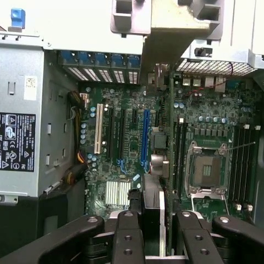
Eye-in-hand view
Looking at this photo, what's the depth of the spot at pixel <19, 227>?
24.4cm.
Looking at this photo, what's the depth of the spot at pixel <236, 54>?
23.2cm.
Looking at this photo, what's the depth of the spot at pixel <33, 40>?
23.7cm.
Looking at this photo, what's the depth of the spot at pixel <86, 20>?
39.9cm.
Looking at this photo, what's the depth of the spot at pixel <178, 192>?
38.3cm.
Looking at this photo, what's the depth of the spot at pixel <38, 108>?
24.1cm.
